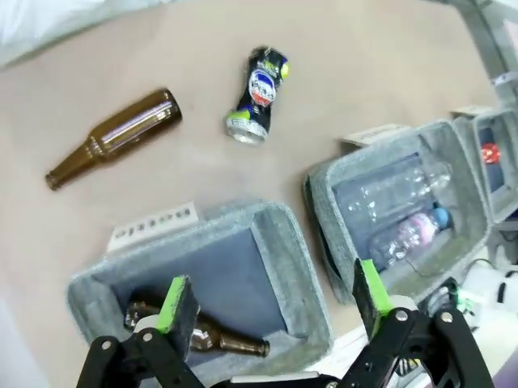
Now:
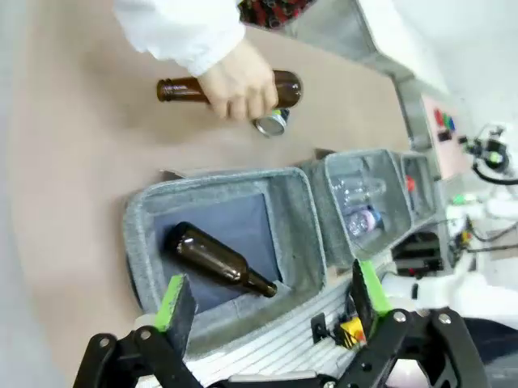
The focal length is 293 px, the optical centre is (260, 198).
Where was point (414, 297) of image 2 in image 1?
[500, 301]
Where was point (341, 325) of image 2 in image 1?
hidden
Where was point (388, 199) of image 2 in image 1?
[458, 188]
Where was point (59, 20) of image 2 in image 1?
out of view
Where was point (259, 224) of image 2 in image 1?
[249, 267]
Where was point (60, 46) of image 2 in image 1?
out of view
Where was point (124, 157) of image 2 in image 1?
[71, 226]
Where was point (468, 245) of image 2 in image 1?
out of view
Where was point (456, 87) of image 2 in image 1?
out of view
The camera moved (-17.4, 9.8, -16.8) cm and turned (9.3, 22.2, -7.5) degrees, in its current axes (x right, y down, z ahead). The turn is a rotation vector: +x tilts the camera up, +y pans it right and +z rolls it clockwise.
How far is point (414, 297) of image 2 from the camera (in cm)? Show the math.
In image 1: (500, 301)
Lens distortion: too large to triangulate
Estimated depth ≈ 86.1 cm
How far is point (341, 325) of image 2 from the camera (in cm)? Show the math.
In image 1: hidden, so can't triangulate
Estimated depth ≈ 79.6 cm
